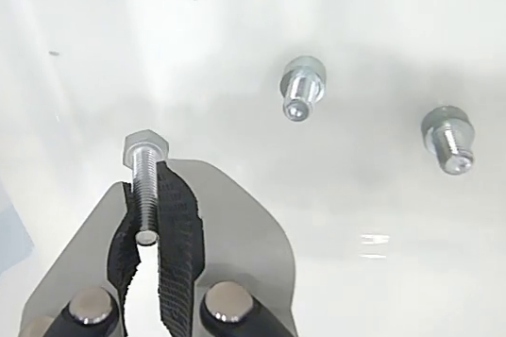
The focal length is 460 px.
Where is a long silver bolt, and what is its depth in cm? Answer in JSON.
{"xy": [447, 132], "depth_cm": 12.0}
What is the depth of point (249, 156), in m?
0.154
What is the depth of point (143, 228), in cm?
12.5
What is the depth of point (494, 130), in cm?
12.4
